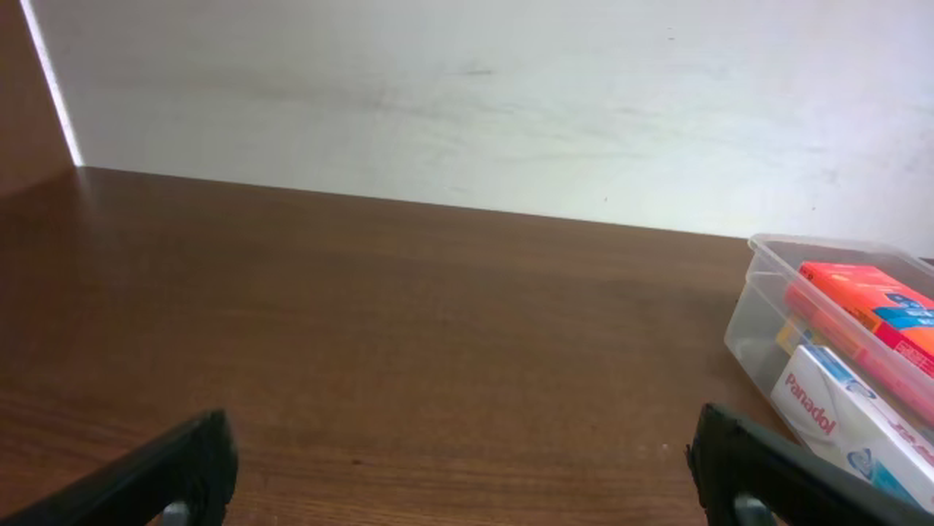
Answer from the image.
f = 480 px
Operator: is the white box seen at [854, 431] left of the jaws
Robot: no
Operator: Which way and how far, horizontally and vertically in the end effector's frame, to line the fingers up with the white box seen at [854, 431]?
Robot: It's 239 mm to the right and 149 mm down in the gripper's frame.
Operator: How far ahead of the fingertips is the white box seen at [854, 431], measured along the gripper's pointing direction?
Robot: Roughly 146 mm ahead of the tips.
